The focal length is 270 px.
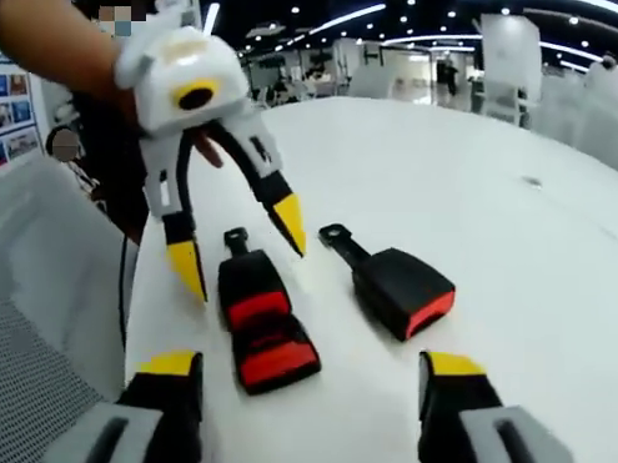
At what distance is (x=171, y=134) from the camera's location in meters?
0.16

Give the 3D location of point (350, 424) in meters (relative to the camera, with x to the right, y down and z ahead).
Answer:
(0.025, 0.111, 0.121)

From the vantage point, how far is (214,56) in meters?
0.12

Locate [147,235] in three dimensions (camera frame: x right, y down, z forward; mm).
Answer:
(-244, 4, 347)

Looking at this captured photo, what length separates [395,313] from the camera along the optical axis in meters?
0.16

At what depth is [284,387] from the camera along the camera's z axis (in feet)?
0.48

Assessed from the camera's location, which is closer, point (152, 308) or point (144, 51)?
point (144, 51)

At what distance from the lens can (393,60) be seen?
4.77m

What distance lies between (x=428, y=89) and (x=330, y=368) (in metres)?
6.11

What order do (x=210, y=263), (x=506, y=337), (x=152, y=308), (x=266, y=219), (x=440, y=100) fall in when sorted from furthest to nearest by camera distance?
(x=440, y=100), (x=266, y=219), (x=210, y=263), (x=152, y=308), (x=506, y=337)

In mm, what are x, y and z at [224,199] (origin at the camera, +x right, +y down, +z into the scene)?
(-136, -53, 407)

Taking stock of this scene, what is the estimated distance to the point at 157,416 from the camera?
0.07m

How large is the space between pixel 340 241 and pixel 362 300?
0.07 m

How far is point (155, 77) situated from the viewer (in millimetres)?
107

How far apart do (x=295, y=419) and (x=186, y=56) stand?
21.8 centimetres

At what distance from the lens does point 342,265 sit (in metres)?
0.24

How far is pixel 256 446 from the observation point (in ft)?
0.37

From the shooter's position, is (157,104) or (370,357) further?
(370,357)

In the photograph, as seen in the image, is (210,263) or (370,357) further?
(210,263)

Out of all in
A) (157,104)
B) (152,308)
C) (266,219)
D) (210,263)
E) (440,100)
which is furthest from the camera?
(440,100)

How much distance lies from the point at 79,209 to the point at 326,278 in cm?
29.9

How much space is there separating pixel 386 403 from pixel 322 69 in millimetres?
6249

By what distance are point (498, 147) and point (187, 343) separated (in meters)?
0.71
